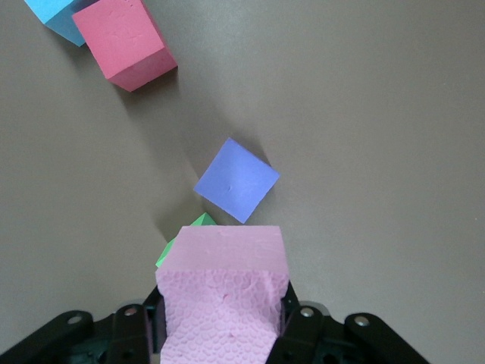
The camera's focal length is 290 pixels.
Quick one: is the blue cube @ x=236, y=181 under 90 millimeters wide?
yes
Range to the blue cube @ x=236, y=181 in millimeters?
278
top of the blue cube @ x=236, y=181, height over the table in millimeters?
60
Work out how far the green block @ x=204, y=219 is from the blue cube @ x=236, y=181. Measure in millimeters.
69
